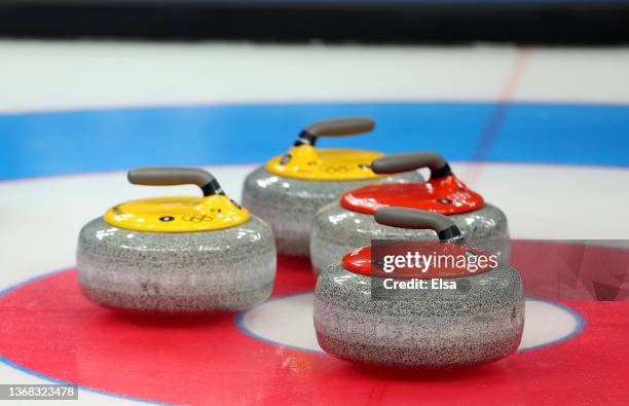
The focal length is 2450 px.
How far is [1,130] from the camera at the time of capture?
465 inches

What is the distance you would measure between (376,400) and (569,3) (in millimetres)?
11813

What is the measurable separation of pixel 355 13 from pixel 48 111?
15.1 ft

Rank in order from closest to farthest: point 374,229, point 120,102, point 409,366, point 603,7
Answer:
point 409,366
point 374,229
point 120,102
point 603,7

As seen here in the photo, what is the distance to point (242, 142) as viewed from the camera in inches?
449

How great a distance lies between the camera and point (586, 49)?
16.8m

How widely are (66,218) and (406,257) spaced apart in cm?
339

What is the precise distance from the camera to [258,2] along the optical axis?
17.1 m

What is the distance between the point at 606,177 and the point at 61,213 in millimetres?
2432

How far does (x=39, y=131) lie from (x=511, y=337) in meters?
6.95

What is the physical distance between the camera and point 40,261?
7.26m

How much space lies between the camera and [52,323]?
6039 mm

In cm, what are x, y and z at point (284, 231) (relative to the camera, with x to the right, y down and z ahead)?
(-9, 8, 714)

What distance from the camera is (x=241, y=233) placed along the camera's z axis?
6.04 meters

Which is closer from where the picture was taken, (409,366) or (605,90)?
(409,366)

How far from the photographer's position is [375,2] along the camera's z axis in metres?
16.9

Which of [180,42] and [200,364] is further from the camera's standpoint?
[180,42]

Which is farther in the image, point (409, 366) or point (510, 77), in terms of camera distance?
point (510, 77)

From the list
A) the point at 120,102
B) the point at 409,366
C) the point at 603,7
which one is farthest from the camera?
the point at 603,7

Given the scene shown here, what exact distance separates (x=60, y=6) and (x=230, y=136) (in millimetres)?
6206

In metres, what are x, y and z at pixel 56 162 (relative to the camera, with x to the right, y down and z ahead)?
(-1.10, -0.17, 10.45)

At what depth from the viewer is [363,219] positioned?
6.29 metres

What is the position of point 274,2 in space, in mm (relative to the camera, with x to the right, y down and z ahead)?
(-277, -1401, 17094)
